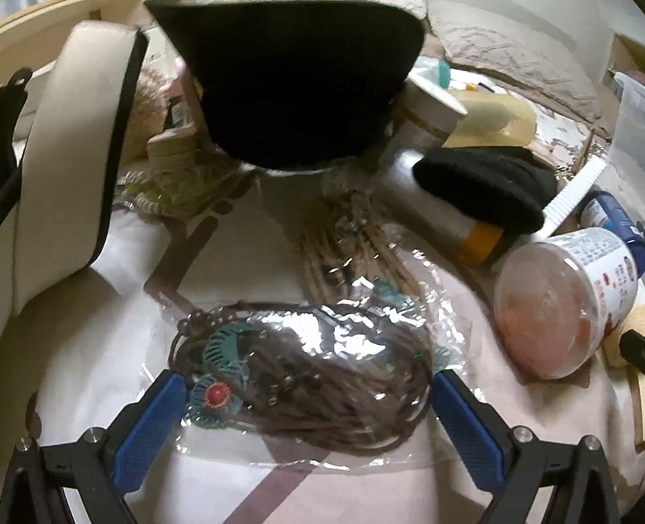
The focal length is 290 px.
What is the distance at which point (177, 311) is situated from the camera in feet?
0.416

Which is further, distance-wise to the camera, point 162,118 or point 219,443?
point 162,118

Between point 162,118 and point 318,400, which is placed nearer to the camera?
point 318,400

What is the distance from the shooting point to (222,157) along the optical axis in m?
0.194

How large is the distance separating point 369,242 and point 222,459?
131 millimetres

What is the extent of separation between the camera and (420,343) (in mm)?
123

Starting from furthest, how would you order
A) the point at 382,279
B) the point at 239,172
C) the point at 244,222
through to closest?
1. the point at 239,172
2. the point at 244,222
3. the point at 382,279

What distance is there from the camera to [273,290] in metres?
0.139

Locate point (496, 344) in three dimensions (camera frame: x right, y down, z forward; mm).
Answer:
(91, 40, 127)

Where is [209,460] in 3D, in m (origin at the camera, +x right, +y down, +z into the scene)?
(-0.043, 0.075, 0.086)

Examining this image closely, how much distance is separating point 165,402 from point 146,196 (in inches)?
5.55

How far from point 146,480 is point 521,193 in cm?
21.6

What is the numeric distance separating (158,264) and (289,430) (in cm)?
11.3

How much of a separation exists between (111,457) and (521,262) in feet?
0.568

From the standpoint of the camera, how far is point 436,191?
0.477 ft

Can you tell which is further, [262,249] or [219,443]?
[262,249]

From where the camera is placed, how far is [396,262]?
0.155m

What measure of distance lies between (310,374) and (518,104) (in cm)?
30.0

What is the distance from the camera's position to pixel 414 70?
26.4 centimetres

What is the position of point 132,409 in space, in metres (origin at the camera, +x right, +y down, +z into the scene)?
(-0.060, 0.046, 0.069)

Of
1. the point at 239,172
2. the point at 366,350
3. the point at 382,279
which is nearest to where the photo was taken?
the point at 366,350

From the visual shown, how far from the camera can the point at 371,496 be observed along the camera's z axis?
3.23 inches

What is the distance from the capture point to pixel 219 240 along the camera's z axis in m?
0.159
